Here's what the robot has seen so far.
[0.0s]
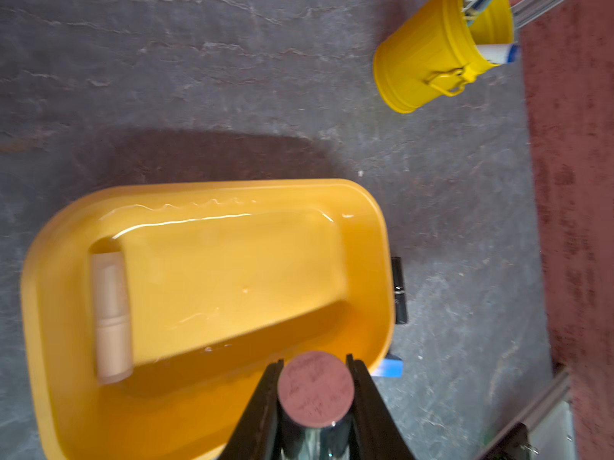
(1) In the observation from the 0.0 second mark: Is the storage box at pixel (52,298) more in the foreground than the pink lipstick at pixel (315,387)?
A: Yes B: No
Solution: B
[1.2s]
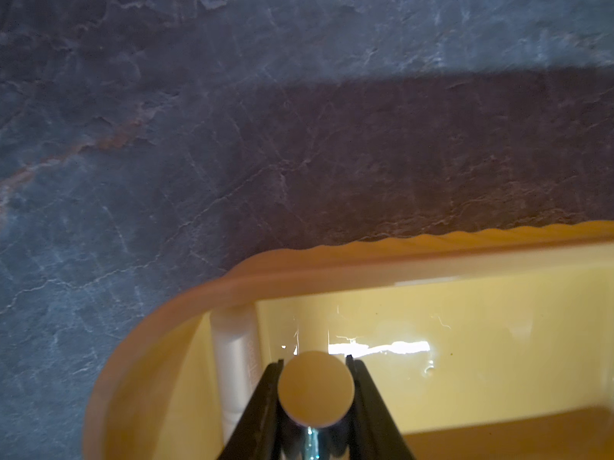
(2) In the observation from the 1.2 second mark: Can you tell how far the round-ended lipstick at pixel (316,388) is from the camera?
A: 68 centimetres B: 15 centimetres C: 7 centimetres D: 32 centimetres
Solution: C
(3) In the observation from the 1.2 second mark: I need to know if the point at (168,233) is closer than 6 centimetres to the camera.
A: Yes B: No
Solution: B
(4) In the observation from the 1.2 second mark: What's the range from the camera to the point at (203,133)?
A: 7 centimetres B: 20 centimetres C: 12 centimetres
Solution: C
